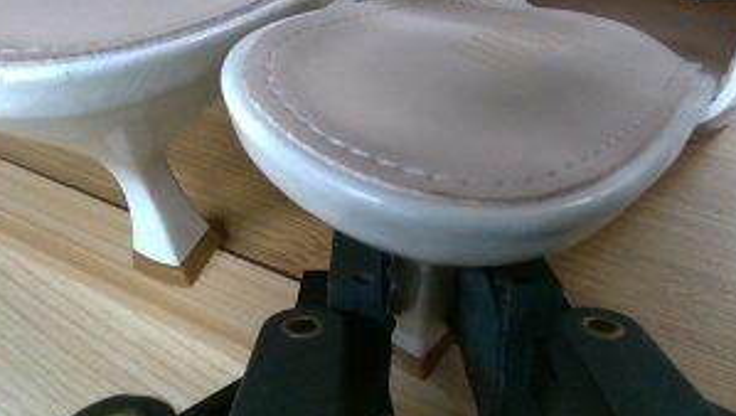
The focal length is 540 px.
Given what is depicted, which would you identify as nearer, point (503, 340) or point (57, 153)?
point (503, 340)

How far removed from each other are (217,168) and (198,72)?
3.08 inches

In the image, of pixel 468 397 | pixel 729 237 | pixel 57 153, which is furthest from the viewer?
pixel 57 153

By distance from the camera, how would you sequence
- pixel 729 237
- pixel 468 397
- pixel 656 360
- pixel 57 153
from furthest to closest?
pixel 57 153 → pixel 729 237 → pixel 468 397 → pixel 656 360

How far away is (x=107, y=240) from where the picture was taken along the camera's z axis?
5.32 inches

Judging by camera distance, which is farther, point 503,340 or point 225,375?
point 225,375

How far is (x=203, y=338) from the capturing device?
0.127 metres

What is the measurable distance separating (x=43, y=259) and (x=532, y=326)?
12.9 cm

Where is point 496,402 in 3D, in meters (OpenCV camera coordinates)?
(0.018, 0.028, 0.075)

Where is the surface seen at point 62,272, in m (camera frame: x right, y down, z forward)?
(-0.080, 0.017, 0.141)

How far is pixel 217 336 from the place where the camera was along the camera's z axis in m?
0.119

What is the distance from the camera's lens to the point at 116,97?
0.070 metres

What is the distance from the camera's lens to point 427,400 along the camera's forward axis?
110 millimetres

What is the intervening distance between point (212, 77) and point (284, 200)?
67 mm

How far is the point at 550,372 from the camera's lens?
7.1cm

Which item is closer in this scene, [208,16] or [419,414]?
[208,16]

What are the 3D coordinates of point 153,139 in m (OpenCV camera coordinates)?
(-0.038, -0.012, 0.094)

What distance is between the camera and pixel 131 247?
0.133 metres

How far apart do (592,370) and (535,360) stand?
0.048ft

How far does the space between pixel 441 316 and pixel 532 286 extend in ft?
0.069

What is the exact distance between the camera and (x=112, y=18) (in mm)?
77

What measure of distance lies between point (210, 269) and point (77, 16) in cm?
6.7

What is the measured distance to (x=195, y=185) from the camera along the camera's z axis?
0.494 ft
